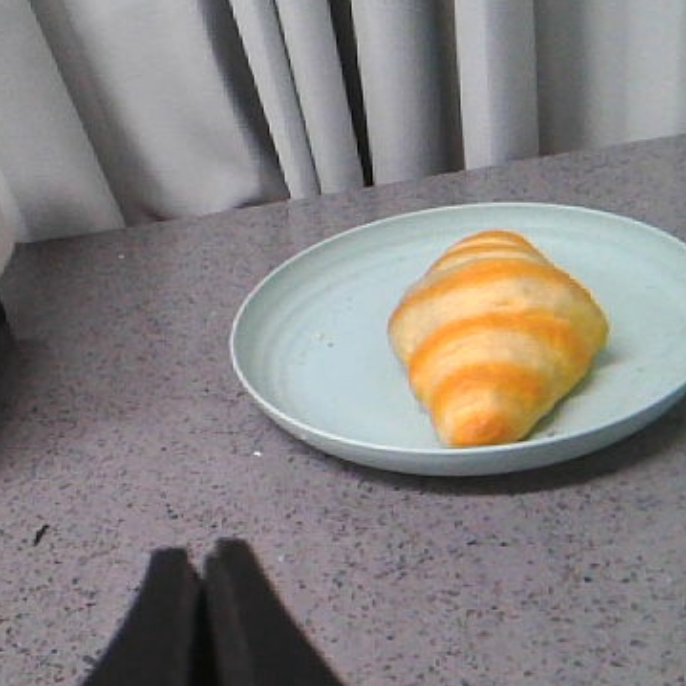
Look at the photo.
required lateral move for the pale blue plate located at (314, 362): Right
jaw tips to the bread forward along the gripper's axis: 23.6 centimeters
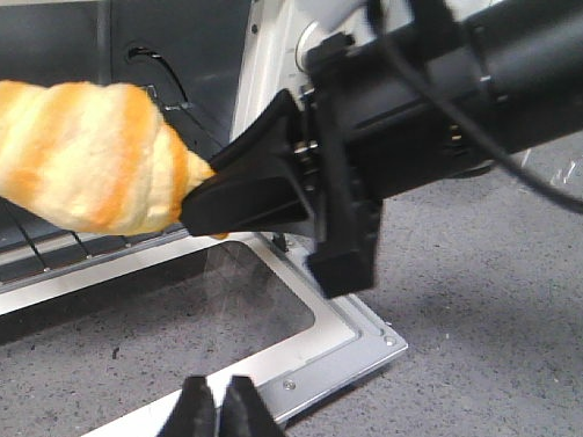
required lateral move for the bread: Left
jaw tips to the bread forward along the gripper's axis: 12.5 centimeters
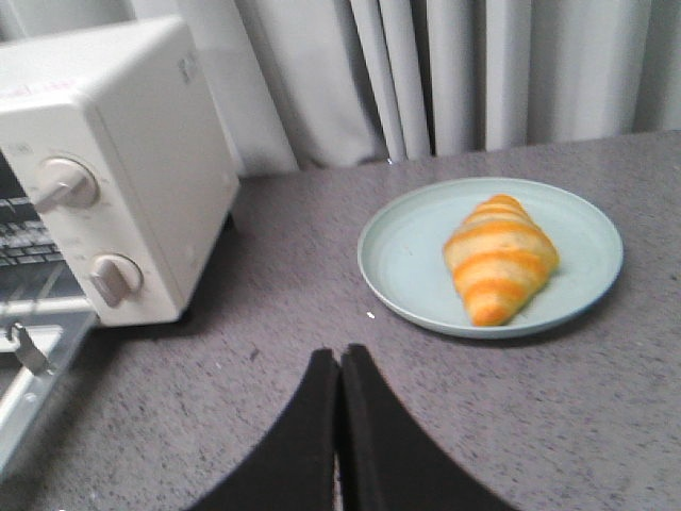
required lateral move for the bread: Right
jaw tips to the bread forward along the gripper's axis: 24.9 centimeters
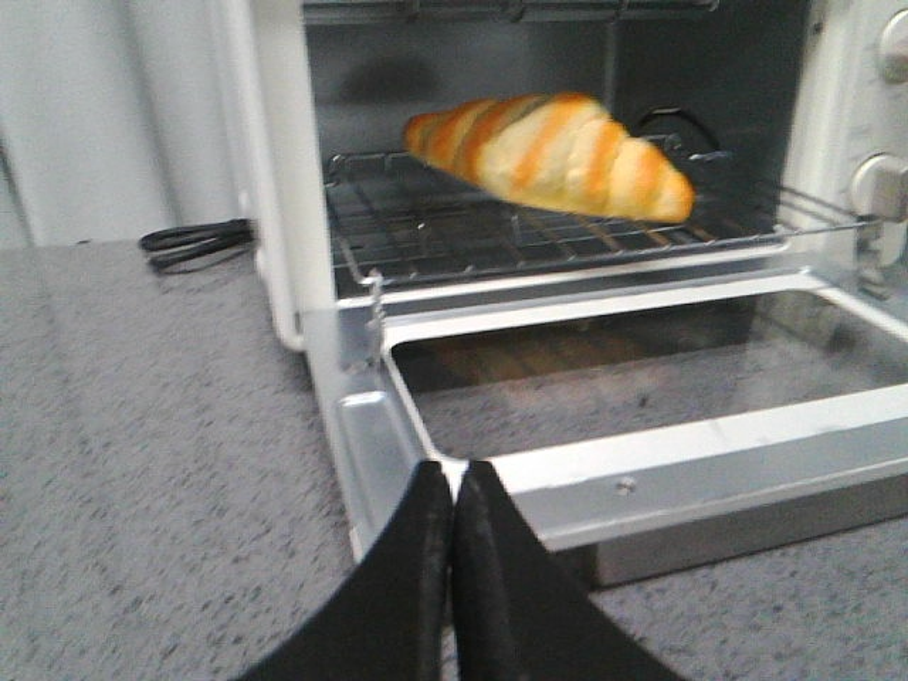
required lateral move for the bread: Right
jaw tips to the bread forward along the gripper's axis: 23.0 centimeters
